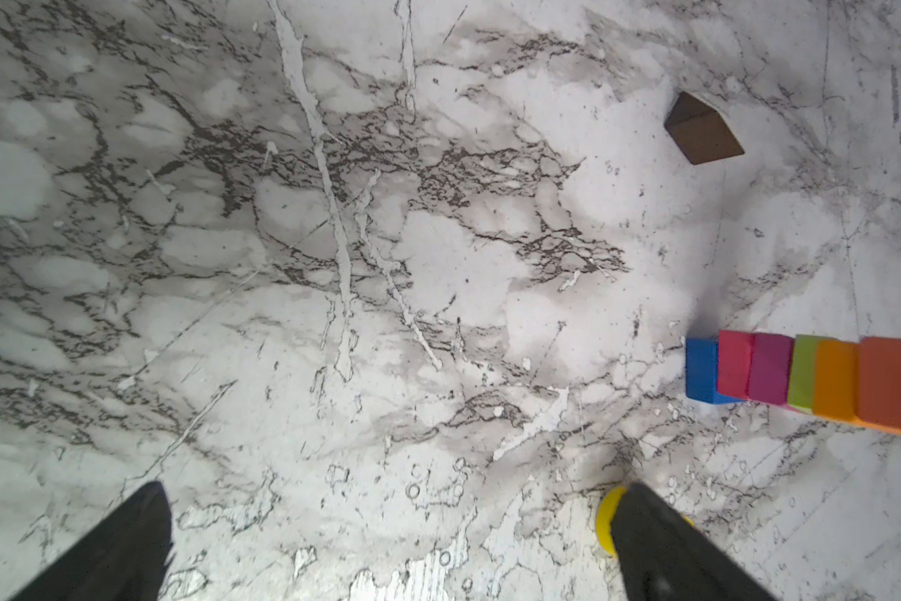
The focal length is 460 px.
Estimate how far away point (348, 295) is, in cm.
17.5
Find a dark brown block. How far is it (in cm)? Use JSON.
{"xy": [706, 142], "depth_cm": 23.8}
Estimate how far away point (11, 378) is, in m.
0.134
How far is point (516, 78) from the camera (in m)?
0.211
